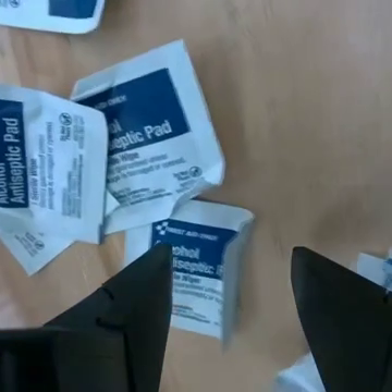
Question: Please compute the straight-line distance between the spot at [375, 299] and the spot at [154, 47]. (in cm) Round it. Use a full sentence.
Answer: The spot at [375, 299] and the spot at [154, 47] sit about 9 centimeters from each other.

Question: How far back from the spot at [157, 288] is the spot at [24, 326] along the optical axis, in cm? Round it. Use a full sentence.
Answer: Relative to the spot at [157, 288], the spot at [24, 326] is further back by 6 centimeters.

Question: How far off is the sachet at pixel [152, 130] from whoever took this picture, in cm? Round it. Use a full sentence.
Answer: The depth of the sachet at pixel [152, 130] is 11 centimeters.

Question: What depth does the camera see the spot at [56, 186] at, in cm? Round it. Use a full sentence.
Answer: In this image, the depth of the spot at [56, 186] is roughly 12 centimeters.

Question: Do you think the spot at [109, 263] or the spot at [368, 103] is closer to the camera? Use a full sentence.
Answer: Of the spot at [109, 263] and the spot at [368, 103], the lower depth value goes to the spot at [368, 103].

